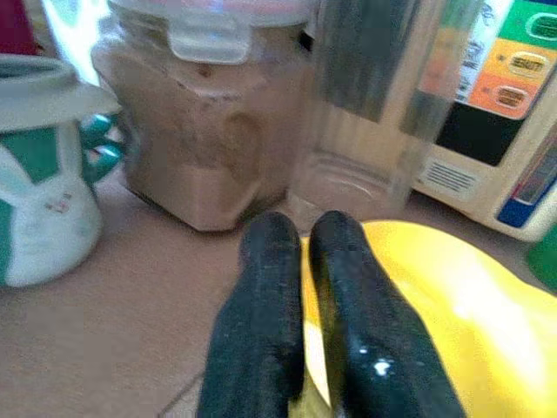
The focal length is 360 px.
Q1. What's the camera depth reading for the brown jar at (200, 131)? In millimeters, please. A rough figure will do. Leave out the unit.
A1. 189

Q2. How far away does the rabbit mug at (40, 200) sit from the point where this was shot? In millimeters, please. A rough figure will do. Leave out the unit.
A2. 165

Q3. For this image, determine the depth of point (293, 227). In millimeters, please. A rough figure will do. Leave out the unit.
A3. 94

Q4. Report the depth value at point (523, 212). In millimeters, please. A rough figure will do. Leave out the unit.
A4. 240

